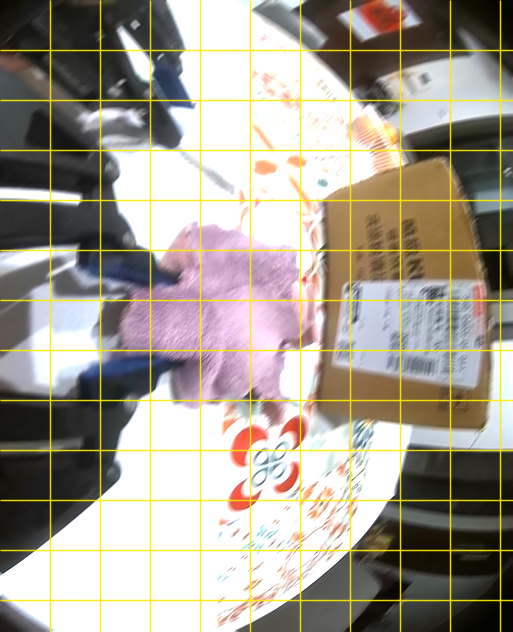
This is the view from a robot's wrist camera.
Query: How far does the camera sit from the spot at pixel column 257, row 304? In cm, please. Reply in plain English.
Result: The spot at pixel column 257, row 304 sits about 11.9 centimetres away.
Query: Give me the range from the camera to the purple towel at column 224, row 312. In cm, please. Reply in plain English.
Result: Close to 10.5 centimetres.
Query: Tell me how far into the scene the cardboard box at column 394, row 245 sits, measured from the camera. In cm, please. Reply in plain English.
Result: It's 16.8 centimetres away.
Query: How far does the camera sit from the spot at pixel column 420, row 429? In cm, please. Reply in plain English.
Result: The depth is 99.6 centimetres.
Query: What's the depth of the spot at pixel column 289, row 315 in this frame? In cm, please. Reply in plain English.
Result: 12.7 centimetres or so.
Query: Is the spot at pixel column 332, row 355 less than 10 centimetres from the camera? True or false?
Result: False
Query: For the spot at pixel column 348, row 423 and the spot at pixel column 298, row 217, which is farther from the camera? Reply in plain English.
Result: The spot at pixel column 348, row 423 sits farther back.
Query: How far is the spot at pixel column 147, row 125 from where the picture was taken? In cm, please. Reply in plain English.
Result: About 10.5 centimetres from the camera.
